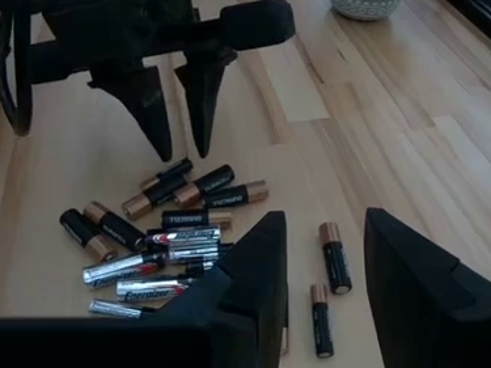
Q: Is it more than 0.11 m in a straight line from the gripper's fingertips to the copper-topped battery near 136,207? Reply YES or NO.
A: YES.
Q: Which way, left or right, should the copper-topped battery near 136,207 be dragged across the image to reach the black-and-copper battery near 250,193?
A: Right.
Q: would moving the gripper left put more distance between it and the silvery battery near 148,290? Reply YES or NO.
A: NO.
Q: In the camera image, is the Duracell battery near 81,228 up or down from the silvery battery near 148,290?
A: Up.
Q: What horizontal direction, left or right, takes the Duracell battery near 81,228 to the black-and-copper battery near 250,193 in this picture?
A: Right.
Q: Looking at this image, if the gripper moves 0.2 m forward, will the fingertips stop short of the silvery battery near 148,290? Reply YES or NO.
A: NO.
